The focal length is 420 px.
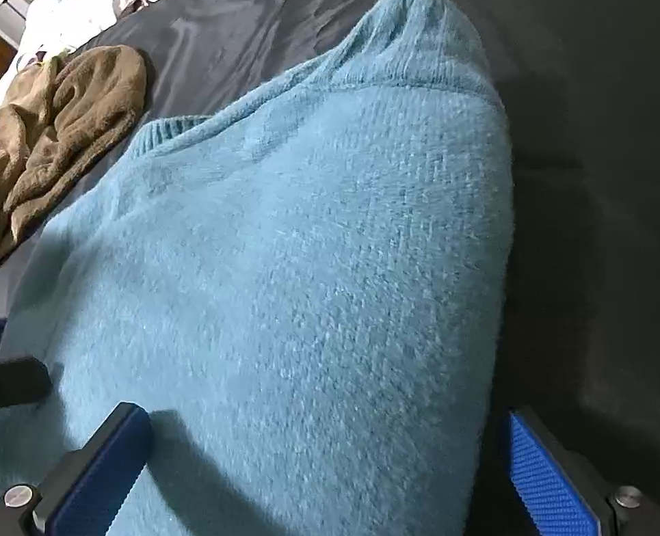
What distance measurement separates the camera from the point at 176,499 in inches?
3.98

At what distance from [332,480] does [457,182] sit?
0.090 meters

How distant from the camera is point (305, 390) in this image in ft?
0.338

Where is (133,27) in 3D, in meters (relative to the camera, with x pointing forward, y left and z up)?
(0.416, 0.243, 0.303)

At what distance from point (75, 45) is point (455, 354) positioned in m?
1.575

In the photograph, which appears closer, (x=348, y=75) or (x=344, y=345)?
(x=344, y=345)

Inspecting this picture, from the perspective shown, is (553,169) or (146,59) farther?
(146,59)

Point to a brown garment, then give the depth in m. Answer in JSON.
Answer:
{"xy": [44, 132], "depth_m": 0.349}

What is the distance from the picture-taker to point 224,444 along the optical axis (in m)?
0.104

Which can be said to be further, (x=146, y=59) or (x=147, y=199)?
(x=146, y=59)

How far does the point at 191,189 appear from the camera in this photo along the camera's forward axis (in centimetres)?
16.4

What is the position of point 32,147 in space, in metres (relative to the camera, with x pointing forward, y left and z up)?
(0.342, 0.308, 0.129)

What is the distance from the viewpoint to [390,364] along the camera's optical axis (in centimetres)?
10.2

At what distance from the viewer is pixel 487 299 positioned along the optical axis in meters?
0.113

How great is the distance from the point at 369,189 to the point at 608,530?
4.31 inches

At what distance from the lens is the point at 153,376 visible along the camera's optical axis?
0.407ft

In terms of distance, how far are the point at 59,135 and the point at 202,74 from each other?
174 mm

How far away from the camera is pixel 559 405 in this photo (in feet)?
0.409
